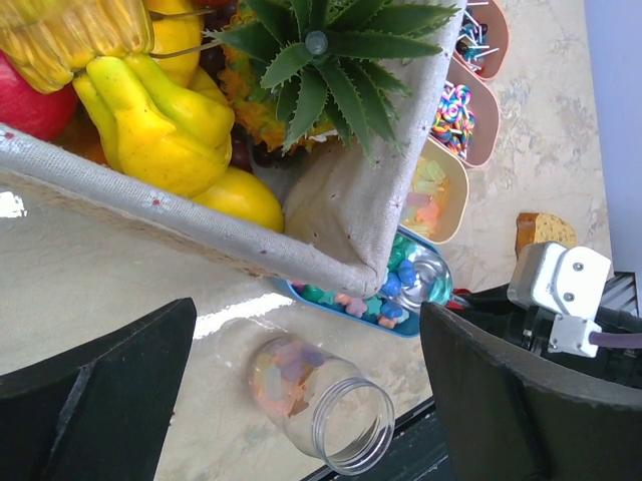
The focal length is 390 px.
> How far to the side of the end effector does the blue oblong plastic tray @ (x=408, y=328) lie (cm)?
9.5cm right
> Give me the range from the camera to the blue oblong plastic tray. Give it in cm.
Around 41.5cm
